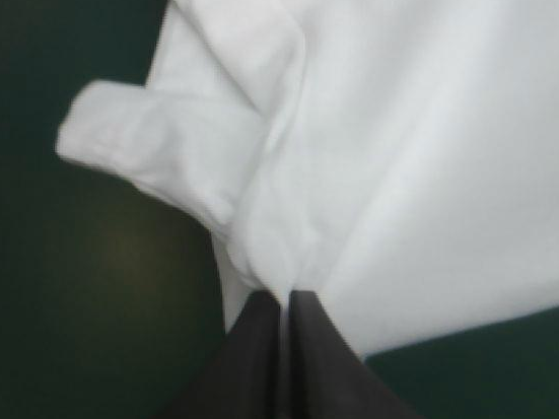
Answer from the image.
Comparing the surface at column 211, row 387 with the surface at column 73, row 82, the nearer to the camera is the surface at column 211, row 387.
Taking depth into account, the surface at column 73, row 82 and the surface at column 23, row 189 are 2.2 inches apart.
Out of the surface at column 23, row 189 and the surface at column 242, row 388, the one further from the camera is the surface at column 23, row 189.
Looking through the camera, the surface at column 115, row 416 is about 10.1 inches away.
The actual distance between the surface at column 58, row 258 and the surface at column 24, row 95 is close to 3.1 inches.
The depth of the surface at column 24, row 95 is 9.2 inches.
